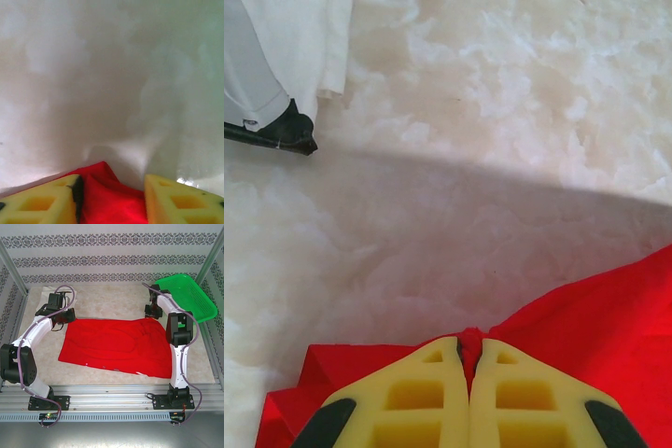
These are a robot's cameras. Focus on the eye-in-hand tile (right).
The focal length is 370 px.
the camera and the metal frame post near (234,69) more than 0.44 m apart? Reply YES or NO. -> NO
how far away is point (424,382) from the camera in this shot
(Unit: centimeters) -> 7.2 cm
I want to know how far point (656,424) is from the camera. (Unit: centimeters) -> 25.2 cm
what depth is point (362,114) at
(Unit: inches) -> 9.5 in
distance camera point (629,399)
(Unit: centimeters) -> 24.6 cm
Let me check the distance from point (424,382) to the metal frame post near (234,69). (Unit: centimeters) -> 20.6 cm
